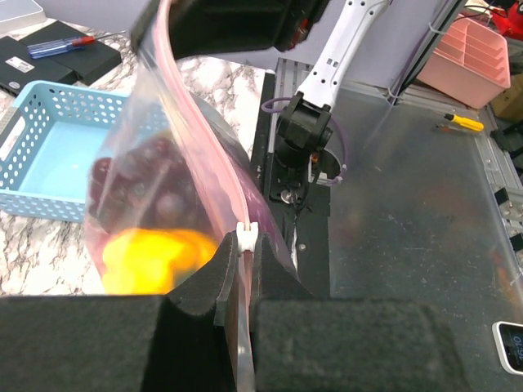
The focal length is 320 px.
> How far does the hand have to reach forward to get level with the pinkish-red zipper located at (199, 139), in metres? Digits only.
0.029
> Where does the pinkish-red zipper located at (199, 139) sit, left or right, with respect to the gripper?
left
